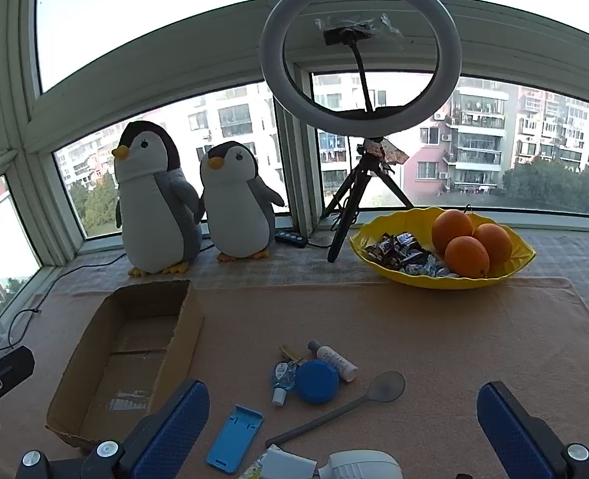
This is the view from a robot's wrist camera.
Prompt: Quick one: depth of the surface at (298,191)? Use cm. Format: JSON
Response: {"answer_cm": 58.6}

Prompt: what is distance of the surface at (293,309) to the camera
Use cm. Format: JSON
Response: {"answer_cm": 45.3}

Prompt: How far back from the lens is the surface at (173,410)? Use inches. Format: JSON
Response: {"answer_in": 3.3}

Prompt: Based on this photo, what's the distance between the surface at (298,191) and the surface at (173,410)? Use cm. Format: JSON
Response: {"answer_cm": 52.3}

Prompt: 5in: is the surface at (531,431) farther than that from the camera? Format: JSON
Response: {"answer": false}

